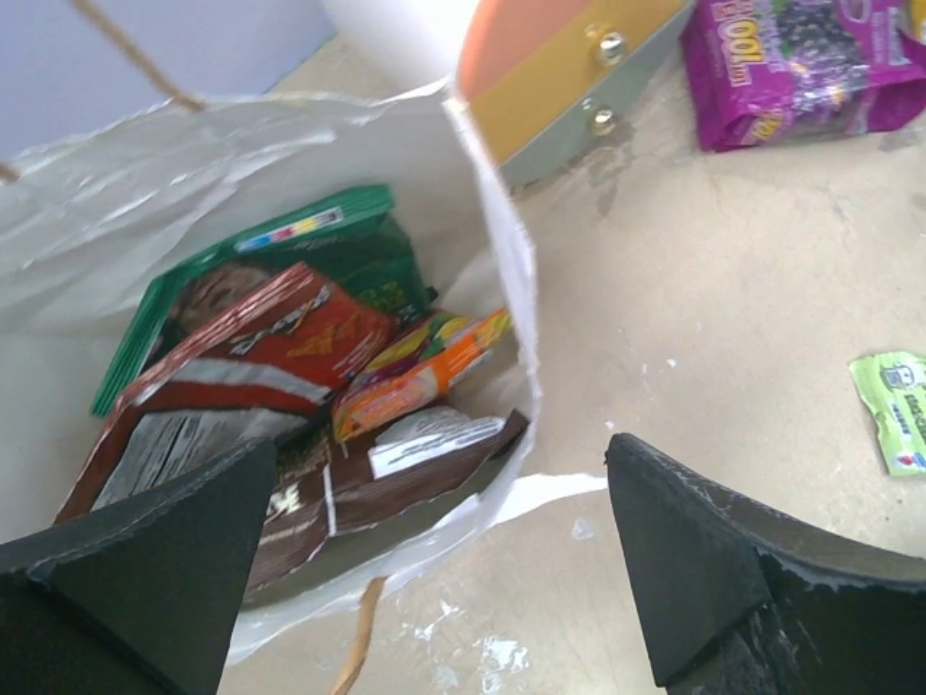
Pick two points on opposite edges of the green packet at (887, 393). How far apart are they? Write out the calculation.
Real size: about 8.5 cm
Opposite edges: (887, 354), (887, 466)
Size in the image = 466 - 354 = 112 px
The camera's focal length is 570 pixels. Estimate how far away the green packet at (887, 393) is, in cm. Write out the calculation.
Depth = focal length * real size / size in the image = 570 * 8.5 / 112 = 43.3 cm
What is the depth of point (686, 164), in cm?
49.1
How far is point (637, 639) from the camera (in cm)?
41.8
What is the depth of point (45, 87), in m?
0.457
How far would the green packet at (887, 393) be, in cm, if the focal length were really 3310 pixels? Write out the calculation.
Depth = focal length * real size / size in the image = 3310 * 8.5 / 112 = 251.2 cm
